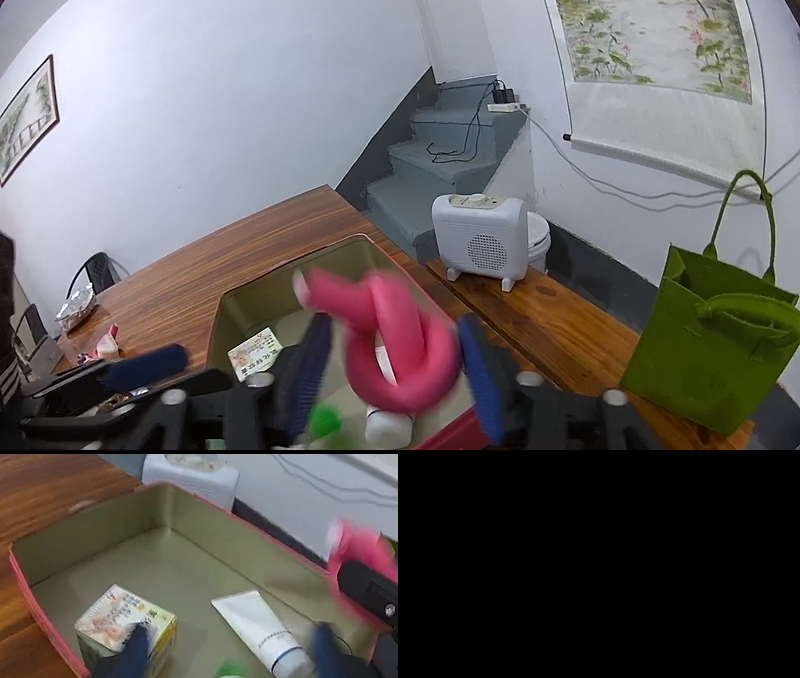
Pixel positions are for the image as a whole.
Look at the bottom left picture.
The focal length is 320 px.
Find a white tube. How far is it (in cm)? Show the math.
Location: (267, 632)
Edges: (247, 647), (281, 620)
Size in pixels = sqrt((281 - 247)^2 + (647 - 620)^2) = 43 px
Physical size: about 3.3 cm
Distance = focal length * physical size / size in pixels = 320 * 3.3 / 43 = 24.6 cm
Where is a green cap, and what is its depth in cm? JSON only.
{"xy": [232, 669], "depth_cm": 21.5}
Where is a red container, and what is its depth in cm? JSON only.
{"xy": [44, 621], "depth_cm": 16.2}
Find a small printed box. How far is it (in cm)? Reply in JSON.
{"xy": [124, 621], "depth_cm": 18.5}
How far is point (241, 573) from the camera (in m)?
0.302
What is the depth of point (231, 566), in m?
0.309
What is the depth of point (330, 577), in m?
0.159
